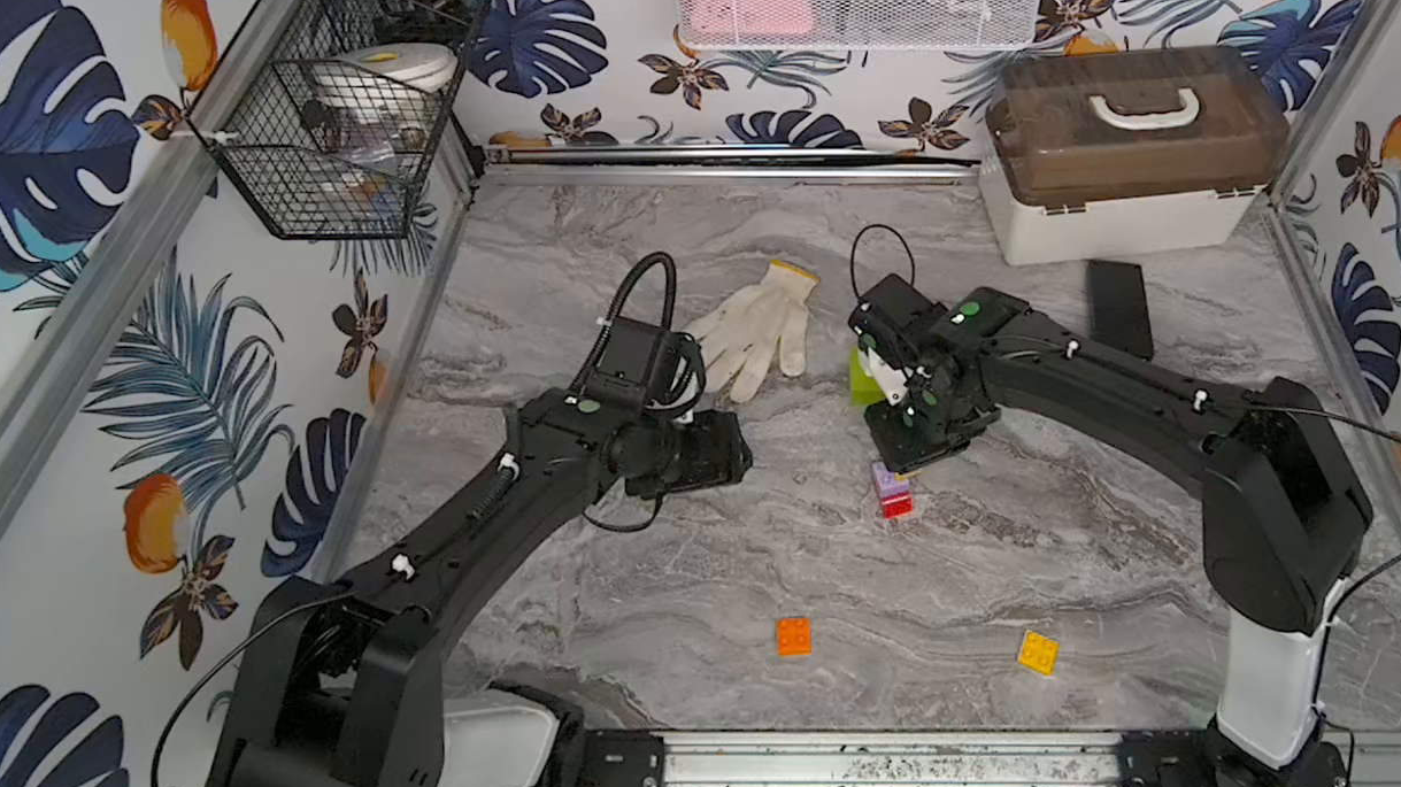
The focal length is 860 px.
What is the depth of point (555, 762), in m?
0.662
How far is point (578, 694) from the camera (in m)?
0.815
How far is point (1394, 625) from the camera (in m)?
0.850
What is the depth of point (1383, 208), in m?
1.054
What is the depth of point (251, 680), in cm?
42.7
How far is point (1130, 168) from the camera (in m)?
1.010
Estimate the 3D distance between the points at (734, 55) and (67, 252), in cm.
74.0
